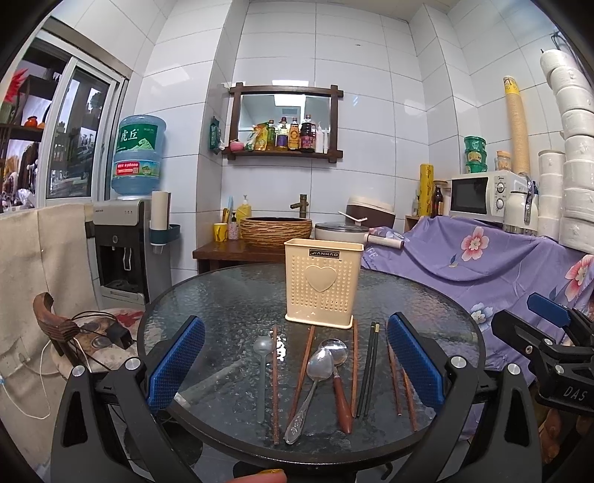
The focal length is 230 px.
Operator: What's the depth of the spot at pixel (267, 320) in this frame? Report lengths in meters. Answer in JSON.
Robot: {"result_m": 0.44}
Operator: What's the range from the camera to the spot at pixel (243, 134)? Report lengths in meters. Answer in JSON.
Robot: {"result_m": 1.38}
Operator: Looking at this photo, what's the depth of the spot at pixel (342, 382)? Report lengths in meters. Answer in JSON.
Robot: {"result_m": 0.27}
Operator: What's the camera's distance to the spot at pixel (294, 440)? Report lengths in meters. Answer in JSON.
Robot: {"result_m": 0.17}
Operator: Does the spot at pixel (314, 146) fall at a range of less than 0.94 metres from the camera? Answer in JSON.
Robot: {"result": false}
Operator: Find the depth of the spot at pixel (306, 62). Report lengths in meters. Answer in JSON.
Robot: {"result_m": 1.26}
